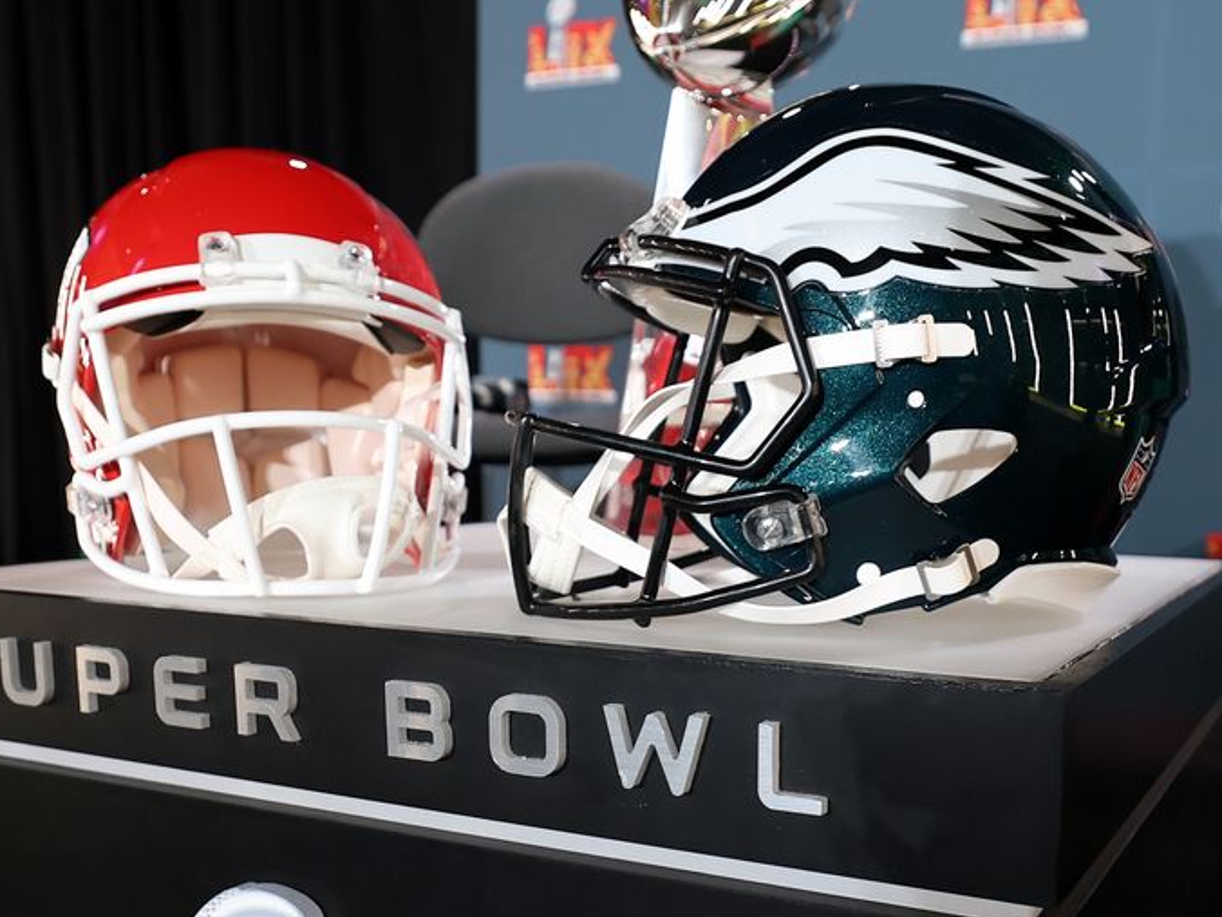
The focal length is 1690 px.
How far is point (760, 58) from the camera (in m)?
1.178
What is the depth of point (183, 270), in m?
0.989
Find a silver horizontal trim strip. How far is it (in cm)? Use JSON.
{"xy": [485, 829], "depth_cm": 84.5}
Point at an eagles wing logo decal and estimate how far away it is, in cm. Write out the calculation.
Location: (922, 216)
Edge pixels: (693, 208), (1148, 243)
Apparent span = sqrt((1148 - 693)^2 + (243 - 208)^2) = 456 px
Actual span ≈ 22.8 cm
Depth = focal length * actual span / apparent span = 1690 * 22.8 / 456 = 84.5 cm
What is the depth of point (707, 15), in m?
1.161
